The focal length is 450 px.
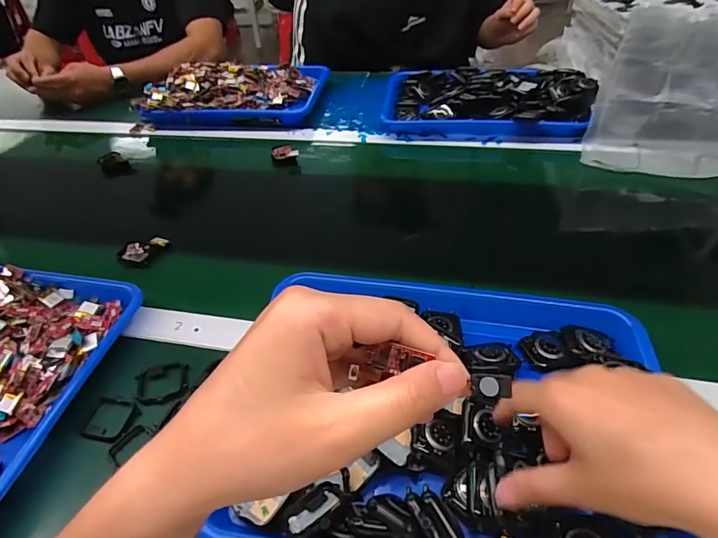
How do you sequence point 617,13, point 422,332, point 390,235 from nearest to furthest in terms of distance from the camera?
1. point 422,332
2. point 617,13
3. point 390,235

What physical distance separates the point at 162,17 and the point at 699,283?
196.3 cm

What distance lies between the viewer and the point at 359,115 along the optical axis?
32.64 inches

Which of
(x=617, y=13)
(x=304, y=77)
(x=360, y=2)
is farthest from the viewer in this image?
(x=360, y=2)

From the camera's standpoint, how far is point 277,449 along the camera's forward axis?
148 mm

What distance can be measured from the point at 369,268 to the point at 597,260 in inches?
40.65

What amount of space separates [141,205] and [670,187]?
1.421 m

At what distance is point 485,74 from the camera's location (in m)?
0.825

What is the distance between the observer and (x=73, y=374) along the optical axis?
0.393 metres

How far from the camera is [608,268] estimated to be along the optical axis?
175.7 centimetres

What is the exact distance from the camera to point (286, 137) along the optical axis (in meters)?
0.767

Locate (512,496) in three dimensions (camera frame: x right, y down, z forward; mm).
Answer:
(90, 135, 272)

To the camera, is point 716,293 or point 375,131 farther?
point 716,293

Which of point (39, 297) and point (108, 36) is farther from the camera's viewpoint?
point (108, 36)

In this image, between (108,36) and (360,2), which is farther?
(108,36)

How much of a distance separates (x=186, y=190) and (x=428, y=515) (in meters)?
1.493

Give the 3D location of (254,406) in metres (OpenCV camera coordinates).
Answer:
(-0.036, 0.047, 0.151)

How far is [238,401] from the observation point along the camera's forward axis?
0.498ft

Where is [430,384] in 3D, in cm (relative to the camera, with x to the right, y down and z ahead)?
(2.6, 4.2, 16.6)

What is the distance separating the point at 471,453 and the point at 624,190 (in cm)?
58.3

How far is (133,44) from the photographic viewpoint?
4.001 ft

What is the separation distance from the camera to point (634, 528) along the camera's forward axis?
297 mm

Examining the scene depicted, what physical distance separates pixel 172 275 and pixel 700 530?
0.527 meters
